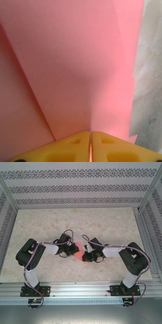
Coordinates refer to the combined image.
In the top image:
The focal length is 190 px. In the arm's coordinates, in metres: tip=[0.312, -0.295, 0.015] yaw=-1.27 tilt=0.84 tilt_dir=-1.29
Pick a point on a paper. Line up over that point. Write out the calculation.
Paper: pixel (72, 48)
Going straight down, the gripper lands at: (89, 139)
Gap right in the image ≈ -0.007 m
Gap up in the image ≈ 0.049 m
Image right, in the arm's axes = (cos(yaw), sin(yaw)) = (cos(-1.27), sin(-1.27)) = (0.296, -0.955)
Image up, in the arm's axes = (-sin(yaw), cos(yaw)) = (0.955, 0.296)
Move = gap right × image right + gap up × image up = -0.007 × (0.296, -0.955) + 0.049 × (0.955, 0.296) = (0.045, 0.021) m
Target = tip + move = (0.312, -0.295) + (0.045, 0.021) = (0.357, -0.274) m
Length of the move = √(0.045² + 0.021²) = 0.050 m
Lined up before the move (within 0.02 m)? 0.050 ≥ 0.02, so no
